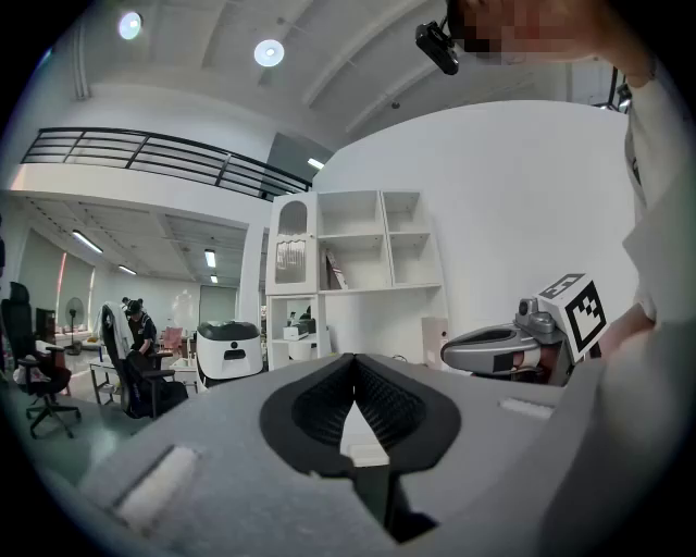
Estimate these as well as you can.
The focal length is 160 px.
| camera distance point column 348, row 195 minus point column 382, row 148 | -0.55 m. |
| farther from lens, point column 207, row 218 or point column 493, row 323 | Point column 207, row 218. |
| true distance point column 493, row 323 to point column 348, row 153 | 2.61 m. |
